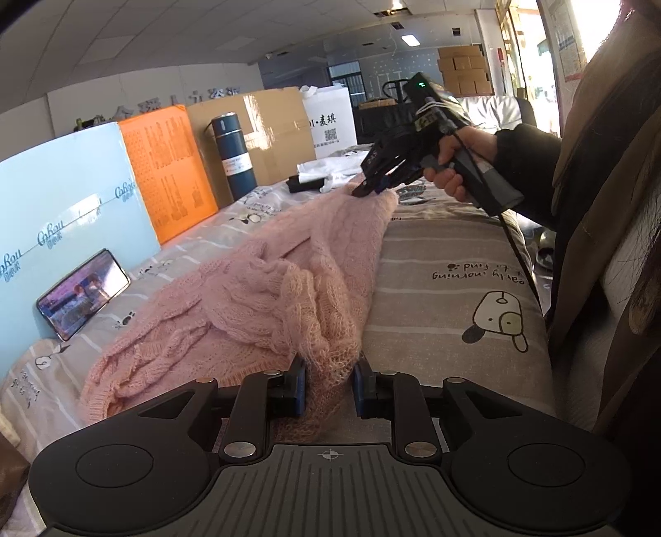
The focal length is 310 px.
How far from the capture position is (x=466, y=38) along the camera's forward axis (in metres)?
3.675

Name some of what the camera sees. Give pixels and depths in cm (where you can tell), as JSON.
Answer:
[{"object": "phone", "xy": [83, 293], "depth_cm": 34.3}, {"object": "pink knit sweater", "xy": [265, 298]}, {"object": "bed", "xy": [446, 289], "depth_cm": 22.3}]

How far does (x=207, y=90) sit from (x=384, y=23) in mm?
3298

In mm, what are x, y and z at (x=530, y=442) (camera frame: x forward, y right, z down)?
(54, 47, 37)

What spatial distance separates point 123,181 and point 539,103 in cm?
415.5

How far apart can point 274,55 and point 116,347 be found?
6.797 meters

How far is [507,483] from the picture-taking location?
0.044 meters

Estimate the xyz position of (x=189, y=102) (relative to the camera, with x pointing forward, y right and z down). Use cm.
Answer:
(411.5, -239.1, -306.1)

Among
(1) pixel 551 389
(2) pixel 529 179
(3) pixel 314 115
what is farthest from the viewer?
(3) pixel 314 115

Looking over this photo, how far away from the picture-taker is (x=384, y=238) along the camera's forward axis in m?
0.323

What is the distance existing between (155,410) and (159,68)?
5481mm

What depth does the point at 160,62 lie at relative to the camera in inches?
126.97

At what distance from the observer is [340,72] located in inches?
205.20

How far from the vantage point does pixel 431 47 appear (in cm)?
413.6

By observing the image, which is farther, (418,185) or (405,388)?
(418,185)

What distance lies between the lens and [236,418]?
7.3 cm

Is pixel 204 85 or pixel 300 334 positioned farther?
pixel 204 85

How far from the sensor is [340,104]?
0.964 metres
